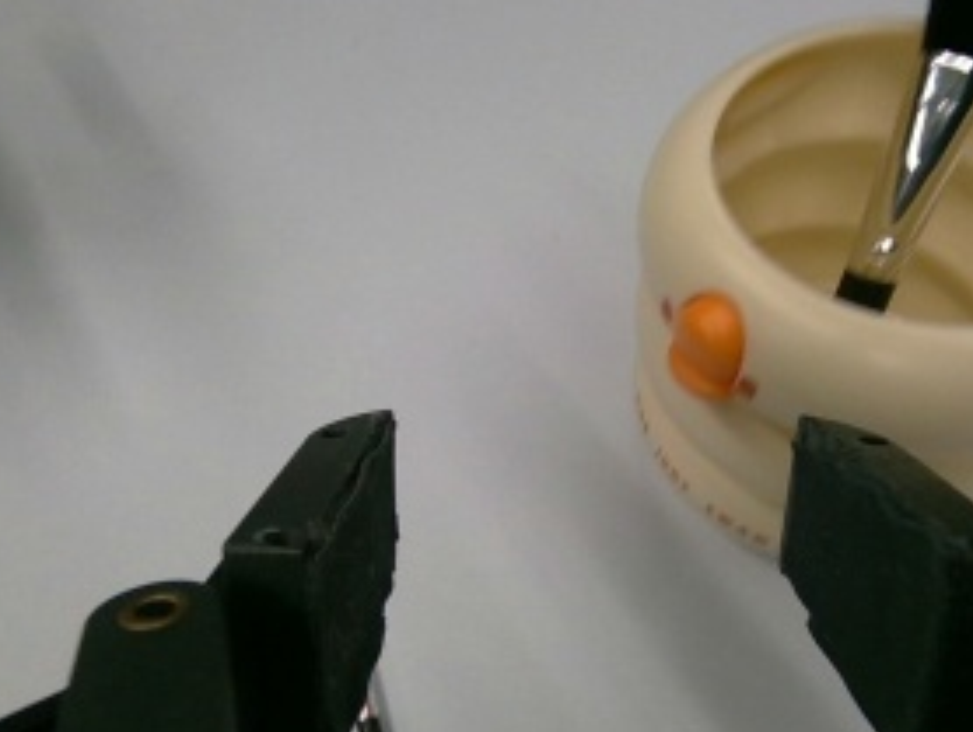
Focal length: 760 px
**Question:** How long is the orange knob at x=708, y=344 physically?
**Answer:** roughly 20 millimeters

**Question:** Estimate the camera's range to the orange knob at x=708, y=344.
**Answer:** roughly 139 millimeters

